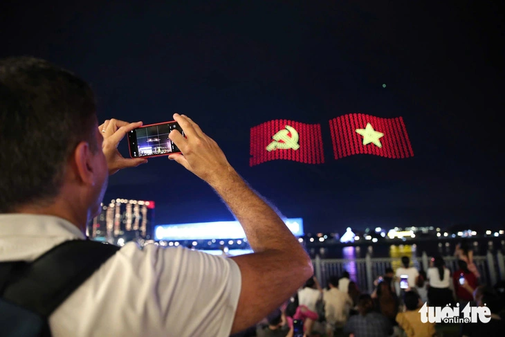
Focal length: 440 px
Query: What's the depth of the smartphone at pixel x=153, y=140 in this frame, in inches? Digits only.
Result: 42.4
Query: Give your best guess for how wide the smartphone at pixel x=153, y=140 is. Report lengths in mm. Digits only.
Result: 79
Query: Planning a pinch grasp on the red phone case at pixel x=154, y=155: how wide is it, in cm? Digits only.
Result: 8.8
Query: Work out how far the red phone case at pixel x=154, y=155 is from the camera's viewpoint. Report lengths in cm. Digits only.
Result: 107.2
